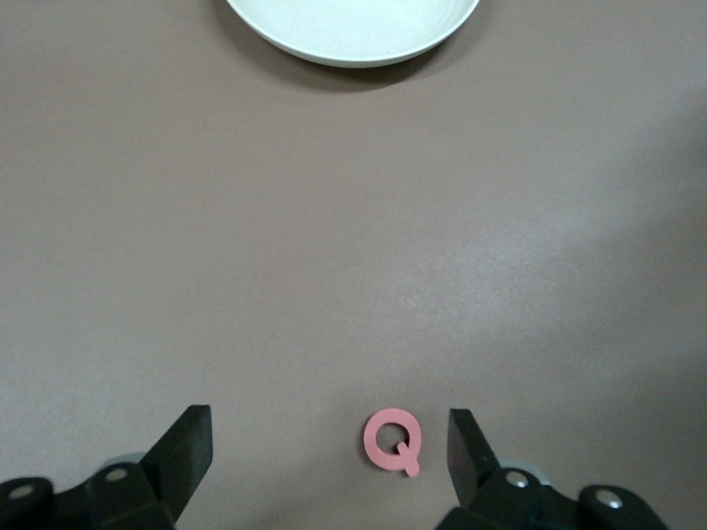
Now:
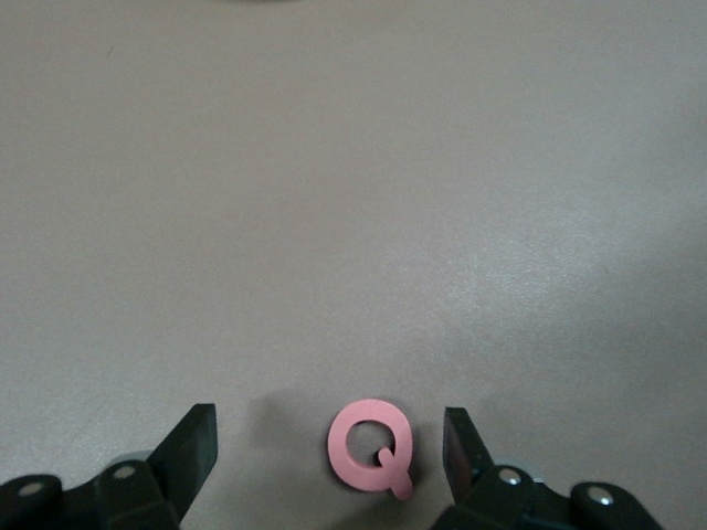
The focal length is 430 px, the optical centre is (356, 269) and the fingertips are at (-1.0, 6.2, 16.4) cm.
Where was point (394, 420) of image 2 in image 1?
[410, 423]
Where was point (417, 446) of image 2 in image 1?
[423, 442]
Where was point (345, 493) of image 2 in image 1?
[374, 471]
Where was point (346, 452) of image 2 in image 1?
[376, 443]
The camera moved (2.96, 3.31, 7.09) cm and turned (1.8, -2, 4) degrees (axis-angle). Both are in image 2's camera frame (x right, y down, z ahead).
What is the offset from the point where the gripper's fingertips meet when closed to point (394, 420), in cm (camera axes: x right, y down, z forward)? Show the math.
Match in image 1: (410, 423)
Lens distortion: small
With the camera's turn undone = (410, 423) rotated by (-1.8, 2, -4) degrees = (437, 435)
Disparity in x = 437 − 394 = 43 px
Pixels from centre = 437 − 356 = 81 px
Depth = (focal length × move right − pixels from centre × move ahead) ÷ disparity = (430 × 2.96 − 81 × 7.09) ÷ 43 = (1272.8 − 574.29) ÷ 43 = 698.51 ÷ 43 = 16.2 cm
Right of the camera = (x − centre x) × depth ÷ focal length = (394 − 356) × 16.2 ÷ 430 = 1.4 cm
Down from the camera = (y − centre y) × depth ÷ focal length = (420 − 269) × 16.2 ÷ 430 = 5.7 cm
From the fingertips = (right, down, depth) − fingertips = (1.4, 5.7, 16.2) − (-1.0, 6.2, 16.4) = (2.4, -0.5, -0.2) cm
Is that point where the fingertips would close? maybe
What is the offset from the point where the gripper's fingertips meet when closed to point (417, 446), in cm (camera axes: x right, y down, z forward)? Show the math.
Match in image 1: (423, 442)
Lens distortion: small
With the camera's turn undone = (423, 442) rotated by (-1.8, 2, -4) degrees = (452, 453)
Disparity in x = 452 − 417 = 35 px
Pixels from centre = 452 − 356 = 96 px
Depth = (focal length × move right − pixels from centre × move ahead) ÷ disparity = (430 × 2.96 − 96 × 7.09) ÷ 35 = (1272.8 − 680.64) ÷ 35 = 592.16 ÷ 35 = 16.9 cm
Right of the camera = (x − centre x) × depth ÷ focal length = (417 − 356) × 16.9 ÷ 430 = 2.4 cm
Down from the camera = (y − centre y) × depth ÷ focal length = (446 − 269) × 16.9 ÷ 430 = 7.0 cm
From the fingertips = (right, down, depth) − fingertips = (2.4, 7.0, 16.9) − (-1.0, 6.2, 16.4) = (3.4, 0.8, 0.5) cm
Is that point where the fingertips would close? maybe
